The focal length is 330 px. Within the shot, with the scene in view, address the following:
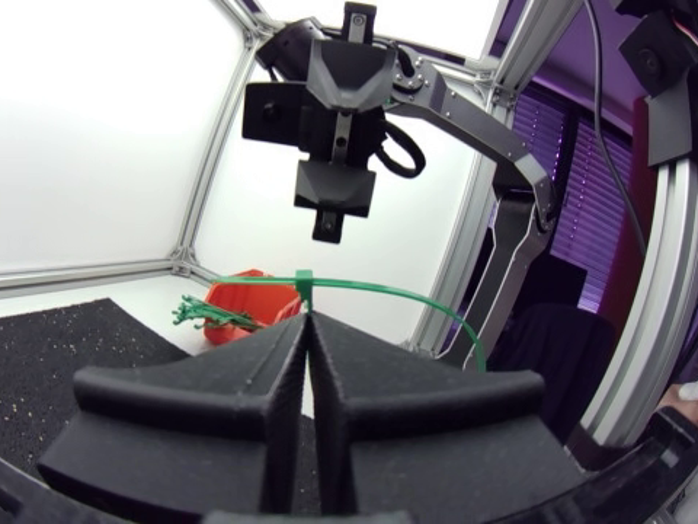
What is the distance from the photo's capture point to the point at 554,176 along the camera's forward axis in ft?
7.166

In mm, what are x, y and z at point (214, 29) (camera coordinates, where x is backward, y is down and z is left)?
(-645, -599, 332)

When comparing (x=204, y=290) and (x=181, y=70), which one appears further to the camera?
(x=204, y=290)

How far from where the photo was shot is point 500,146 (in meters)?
0.329

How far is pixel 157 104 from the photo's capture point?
602mm

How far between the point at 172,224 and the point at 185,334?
0.406m

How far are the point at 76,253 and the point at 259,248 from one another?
1.599 ft

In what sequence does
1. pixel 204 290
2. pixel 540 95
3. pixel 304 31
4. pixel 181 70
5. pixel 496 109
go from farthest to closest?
pixel 540 95 → pixel 204 290 → pixel 496 109 → pixel 181 70 → pixel 304 31

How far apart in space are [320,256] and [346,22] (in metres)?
0.712

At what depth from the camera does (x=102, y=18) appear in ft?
1.134

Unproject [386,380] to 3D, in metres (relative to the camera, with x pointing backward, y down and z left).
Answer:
(-0.050, 0.019, -0.006)

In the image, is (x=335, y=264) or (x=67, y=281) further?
(x=335, y=264)

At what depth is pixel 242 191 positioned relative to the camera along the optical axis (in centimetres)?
87.8

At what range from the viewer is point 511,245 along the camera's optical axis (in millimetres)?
366

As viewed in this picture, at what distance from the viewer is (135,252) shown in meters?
0.726

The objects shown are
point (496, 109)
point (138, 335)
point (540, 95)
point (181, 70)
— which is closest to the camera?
point (138, 335)

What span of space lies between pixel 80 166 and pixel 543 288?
201.1 cm

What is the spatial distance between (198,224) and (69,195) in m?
0.452

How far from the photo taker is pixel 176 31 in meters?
0.537

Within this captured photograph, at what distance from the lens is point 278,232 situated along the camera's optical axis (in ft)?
2.862

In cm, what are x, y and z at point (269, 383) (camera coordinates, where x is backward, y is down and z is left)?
(-4.9, 2.0, 1.2)

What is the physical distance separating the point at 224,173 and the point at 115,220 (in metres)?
0.357
